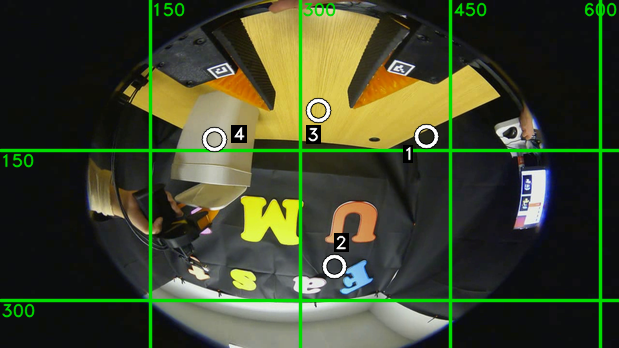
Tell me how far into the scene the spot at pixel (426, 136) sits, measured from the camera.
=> ~70.2cm
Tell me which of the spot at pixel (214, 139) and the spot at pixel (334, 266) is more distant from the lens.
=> the spot at pixel (334, 266)
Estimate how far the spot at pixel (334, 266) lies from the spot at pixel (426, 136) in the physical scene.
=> ~104.6cm
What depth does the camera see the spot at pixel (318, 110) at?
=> ~42.7cm
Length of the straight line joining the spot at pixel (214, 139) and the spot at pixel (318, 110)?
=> ~30.1cm
